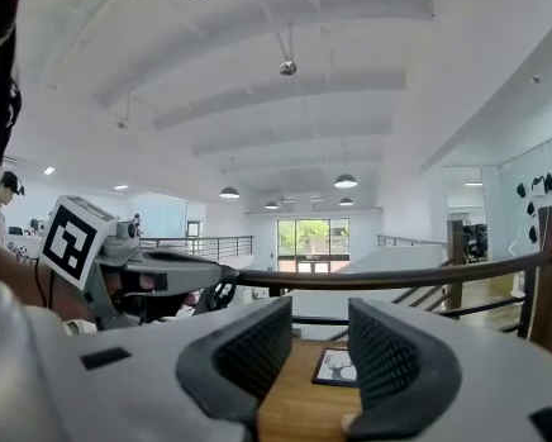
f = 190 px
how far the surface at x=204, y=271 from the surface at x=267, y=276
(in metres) 0.8 m
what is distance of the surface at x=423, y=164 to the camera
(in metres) 2.1 m
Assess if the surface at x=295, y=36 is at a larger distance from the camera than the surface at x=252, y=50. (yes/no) no
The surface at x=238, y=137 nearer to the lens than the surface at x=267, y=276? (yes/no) no
